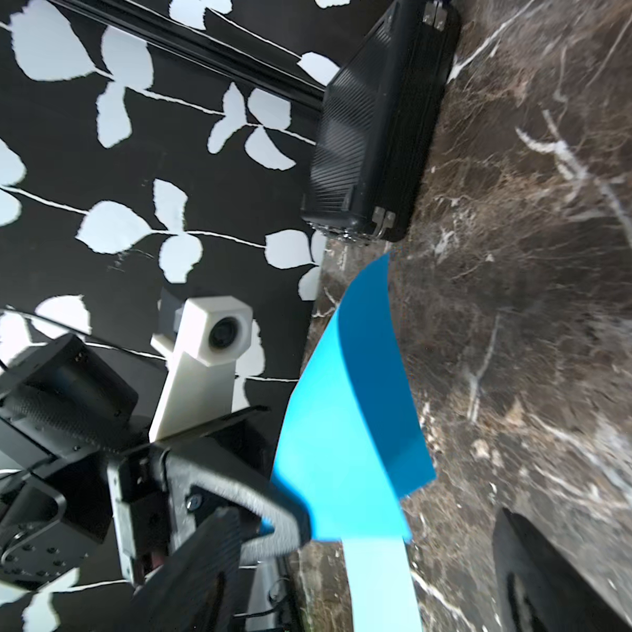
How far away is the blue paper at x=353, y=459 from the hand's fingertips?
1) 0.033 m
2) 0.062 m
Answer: 1
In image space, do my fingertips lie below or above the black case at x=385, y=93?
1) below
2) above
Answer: 1
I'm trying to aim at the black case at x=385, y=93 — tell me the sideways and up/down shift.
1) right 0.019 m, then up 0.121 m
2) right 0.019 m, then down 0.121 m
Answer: 1
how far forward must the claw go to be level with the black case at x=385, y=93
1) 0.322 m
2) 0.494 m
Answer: 1
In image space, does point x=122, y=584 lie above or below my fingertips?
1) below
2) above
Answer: 1
